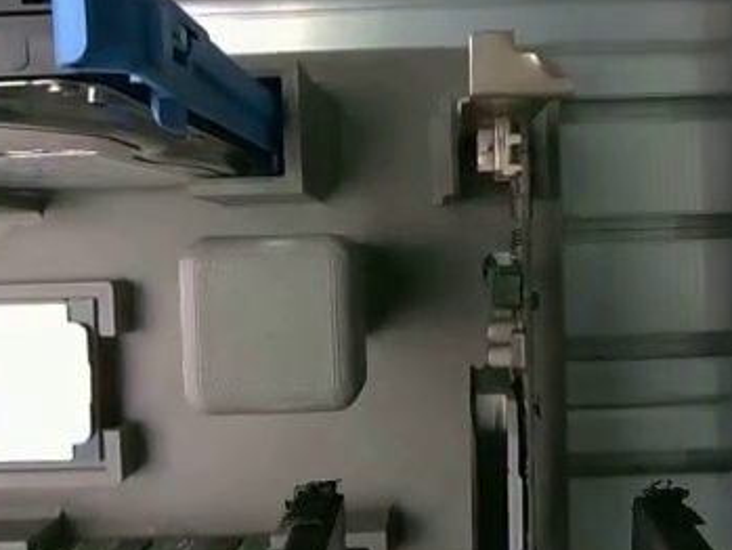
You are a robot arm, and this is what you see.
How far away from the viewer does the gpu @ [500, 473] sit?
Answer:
About 19.5 cm
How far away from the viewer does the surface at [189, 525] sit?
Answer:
About 28.0 cm
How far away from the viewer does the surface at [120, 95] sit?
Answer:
About 13.7 cm
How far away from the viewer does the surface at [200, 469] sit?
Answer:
About 27.9 cm
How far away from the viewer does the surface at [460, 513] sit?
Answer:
About 27.2 cm
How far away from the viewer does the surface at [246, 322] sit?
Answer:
About 13.4 cm
